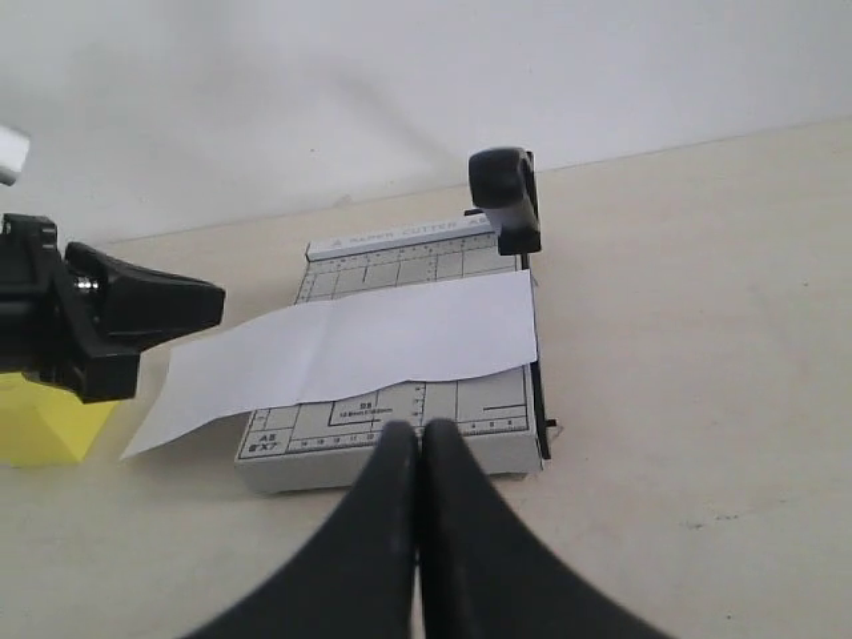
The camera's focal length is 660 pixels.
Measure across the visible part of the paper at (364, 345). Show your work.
Physical span: about 27.9 cm
Edges: (161, 392), (532, 307)
Apparent span = sqrt((532 - 161)^2 + (392 - 307)^2) = 381 px
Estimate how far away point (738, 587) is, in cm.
30.4
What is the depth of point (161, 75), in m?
0.633
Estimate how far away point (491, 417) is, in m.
0.368
